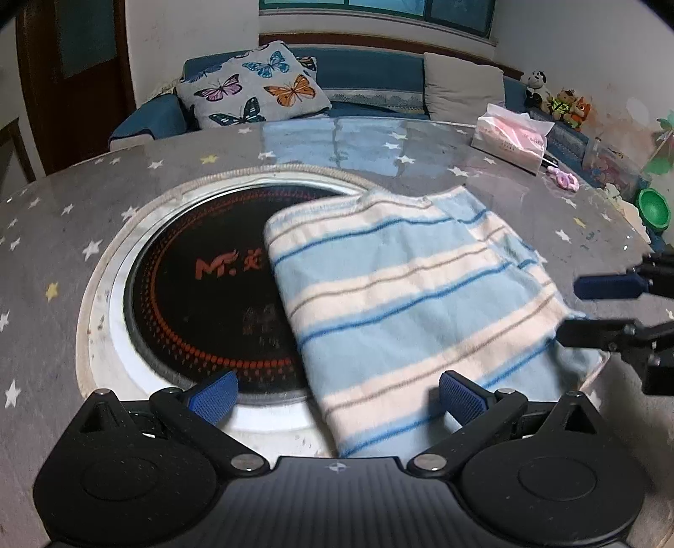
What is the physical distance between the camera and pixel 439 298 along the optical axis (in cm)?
18.3

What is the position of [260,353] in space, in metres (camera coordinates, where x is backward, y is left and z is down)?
(-0.185, 0.048, 0.035)

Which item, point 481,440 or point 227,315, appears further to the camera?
point 227,315

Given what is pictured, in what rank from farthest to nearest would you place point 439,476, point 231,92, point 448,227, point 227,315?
point 231,92
point 448,227
point 227,315
point 439,476

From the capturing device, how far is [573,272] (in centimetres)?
25.0

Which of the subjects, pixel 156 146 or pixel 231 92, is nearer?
pixel 156 146

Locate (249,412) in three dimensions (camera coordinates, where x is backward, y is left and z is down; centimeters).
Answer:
(-15.8, 4.9, 6.4)

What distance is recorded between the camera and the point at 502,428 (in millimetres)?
74

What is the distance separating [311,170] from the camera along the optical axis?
0.333 metres

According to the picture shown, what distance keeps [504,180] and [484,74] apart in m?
1.745

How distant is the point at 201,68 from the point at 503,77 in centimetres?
189.9

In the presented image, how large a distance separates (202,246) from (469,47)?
289.0 cm

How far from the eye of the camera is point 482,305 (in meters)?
0.179

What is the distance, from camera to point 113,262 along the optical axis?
22.6 centimetres

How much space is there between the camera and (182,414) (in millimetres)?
80

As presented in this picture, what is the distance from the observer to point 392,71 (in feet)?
4.738

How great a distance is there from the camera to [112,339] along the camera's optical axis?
17.8 cm

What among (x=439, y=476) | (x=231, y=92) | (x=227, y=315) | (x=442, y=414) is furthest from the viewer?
(x=231, y=92)

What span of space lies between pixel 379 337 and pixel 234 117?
4.293 ft

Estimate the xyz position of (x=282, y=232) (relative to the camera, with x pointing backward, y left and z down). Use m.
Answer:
(-0.211, 0.039, -0.044)

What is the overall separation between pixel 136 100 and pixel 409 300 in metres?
2.030

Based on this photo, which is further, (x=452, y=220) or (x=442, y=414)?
(x=452, y=220)

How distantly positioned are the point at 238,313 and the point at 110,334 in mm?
101
